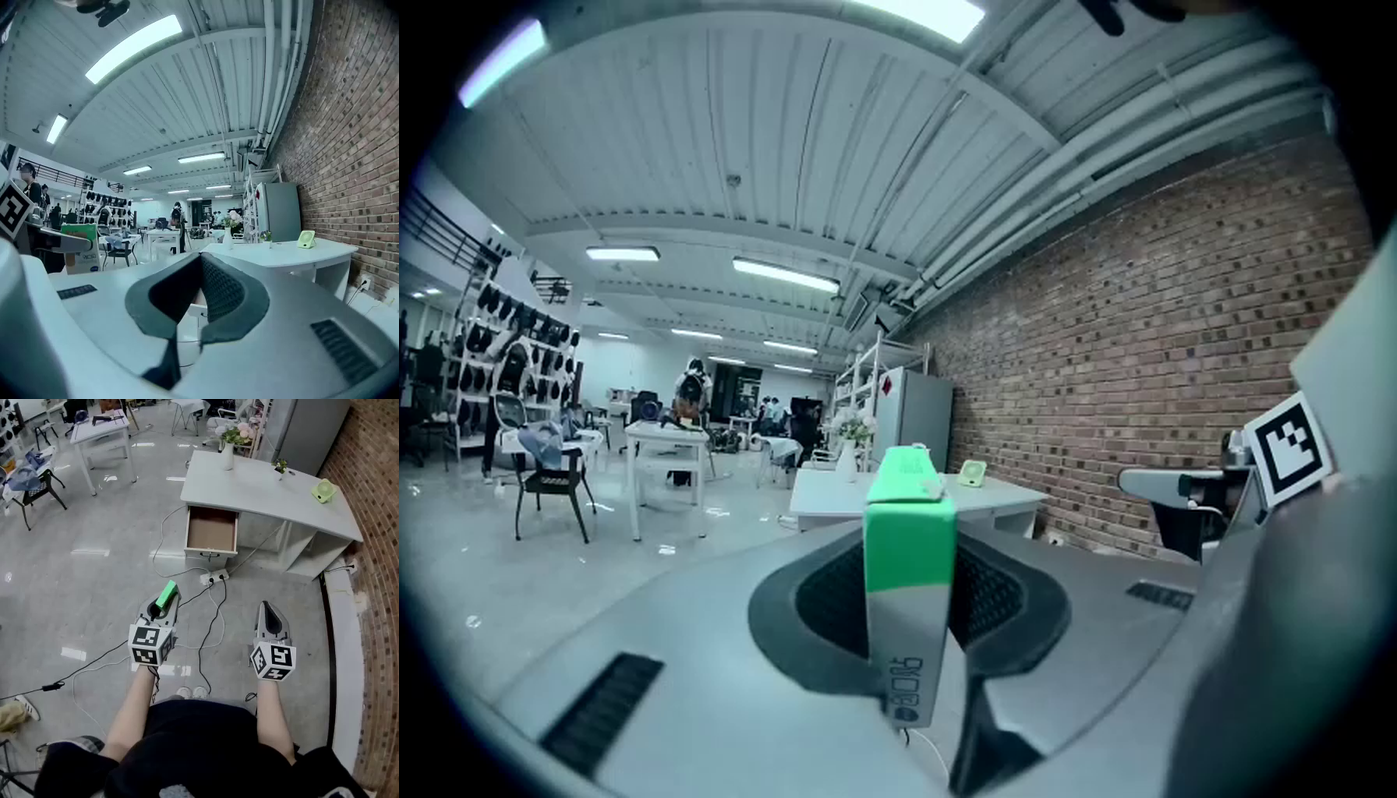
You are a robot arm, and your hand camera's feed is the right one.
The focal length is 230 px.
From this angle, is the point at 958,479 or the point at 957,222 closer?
the point at 958,479

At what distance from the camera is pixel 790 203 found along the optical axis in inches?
66.41

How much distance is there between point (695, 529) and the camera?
1.415 m

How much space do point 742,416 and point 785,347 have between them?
1.790m

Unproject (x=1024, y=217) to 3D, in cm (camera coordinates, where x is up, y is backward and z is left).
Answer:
(125.3, -126.3, -85.3)

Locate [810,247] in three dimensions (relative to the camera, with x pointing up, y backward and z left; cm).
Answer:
(156.6, -210.2, 93.6)

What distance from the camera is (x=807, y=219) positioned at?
190.4 centimetres

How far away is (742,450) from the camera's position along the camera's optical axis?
15.860 ft

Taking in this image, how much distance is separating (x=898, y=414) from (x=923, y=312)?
1702 millimetres

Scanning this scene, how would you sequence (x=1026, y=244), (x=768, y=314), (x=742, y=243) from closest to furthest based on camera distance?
(x=1026, y=244) → (x=742, y=243) → (x=768, y=314)

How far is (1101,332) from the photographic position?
103.7 cm

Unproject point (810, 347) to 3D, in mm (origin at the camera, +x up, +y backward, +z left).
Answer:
(1093, -4609, 1864)

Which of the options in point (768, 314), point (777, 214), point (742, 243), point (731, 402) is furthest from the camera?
point (731, 402)

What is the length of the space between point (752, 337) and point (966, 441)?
15.551 ft

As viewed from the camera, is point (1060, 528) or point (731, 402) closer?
point (1060, 528)

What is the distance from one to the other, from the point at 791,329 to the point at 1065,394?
15.473ft

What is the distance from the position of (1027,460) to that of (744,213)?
3.308m

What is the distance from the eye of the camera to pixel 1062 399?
123.4 centimetres

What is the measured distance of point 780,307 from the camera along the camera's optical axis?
3.690 metres

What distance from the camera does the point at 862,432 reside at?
107.7 cm

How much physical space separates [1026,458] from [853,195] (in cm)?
250.5

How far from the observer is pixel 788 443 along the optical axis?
2.863 metres
